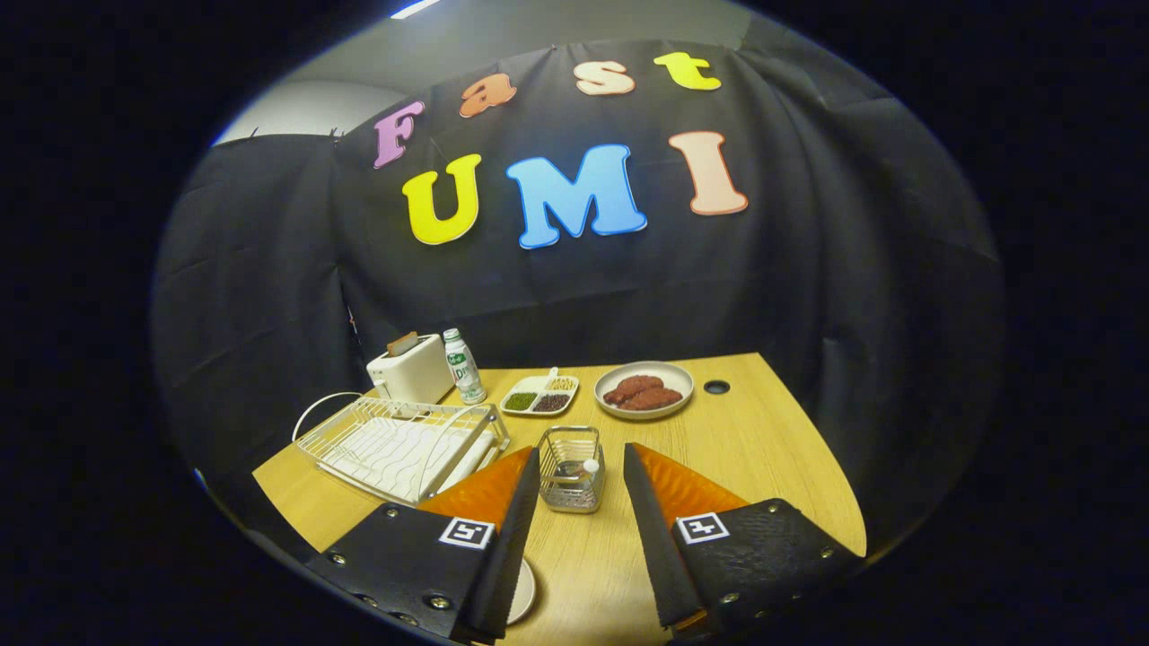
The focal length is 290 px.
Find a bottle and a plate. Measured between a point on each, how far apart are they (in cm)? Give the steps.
Bottle: at (460, 362), depth ≈ 59.6 cm
Plate: at (676, 378), depth ≈ 60.2 cm
Offset across the image ≈ 46.5 cm
Depth offset = 60.2 - 59.6 = 0.6 cm
Total distance = sqrt(offset across the image^2 + depth offset^2) = sqrt(46.5^2 + 0.6^2) = 46.5 cm
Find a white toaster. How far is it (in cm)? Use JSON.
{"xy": [413, 379], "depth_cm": 56.7}
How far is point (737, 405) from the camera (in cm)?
47.5
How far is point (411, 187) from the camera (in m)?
0.728
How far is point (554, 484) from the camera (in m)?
0.305
